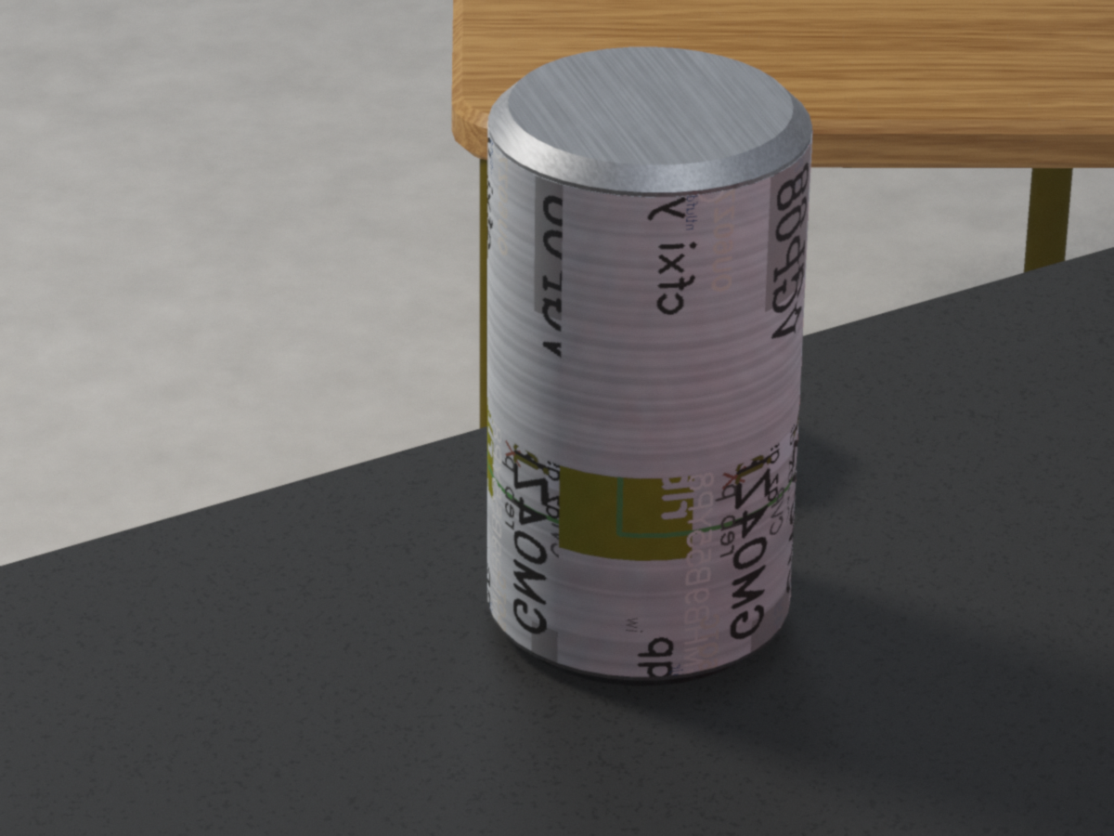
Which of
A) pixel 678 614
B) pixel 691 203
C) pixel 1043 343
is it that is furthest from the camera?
pixel 1043 343

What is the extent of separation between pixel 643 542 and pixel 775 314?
5.5cm

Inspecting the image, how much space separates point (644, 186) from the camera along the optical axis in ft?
2.36

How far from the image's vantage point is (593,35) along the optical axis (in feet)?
7.12

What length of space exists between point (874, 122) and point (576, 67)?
1324 mm

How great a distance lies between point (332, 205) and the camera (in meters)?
3.02

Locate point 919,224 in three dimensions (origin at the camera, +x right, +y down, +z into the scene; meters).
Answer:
(0.296, -0.158, 2.995)

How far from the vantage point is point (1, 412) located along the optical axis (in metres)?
2.71

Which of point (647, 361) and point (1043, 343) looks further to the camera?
point (1043, 343)

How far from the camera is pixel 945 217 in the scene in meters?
3.01

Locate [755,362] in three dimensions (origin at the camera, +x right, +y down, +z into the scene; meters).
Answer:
(0.040, -0.011, 0.746)

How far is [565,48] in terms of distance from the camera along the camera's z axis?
84.74 inches

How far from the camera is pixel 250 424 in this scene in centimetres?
269.5

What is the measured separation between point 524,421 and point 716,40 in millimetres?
1430

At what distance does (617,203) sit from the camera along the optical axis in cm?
72.0

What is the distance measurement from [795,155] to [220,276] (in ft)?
7.19

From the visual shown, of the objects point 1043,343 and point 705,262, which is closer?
point 705,262

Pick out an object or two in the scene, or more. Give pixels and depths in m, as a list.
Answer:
- can (644, 360): 0.736 m
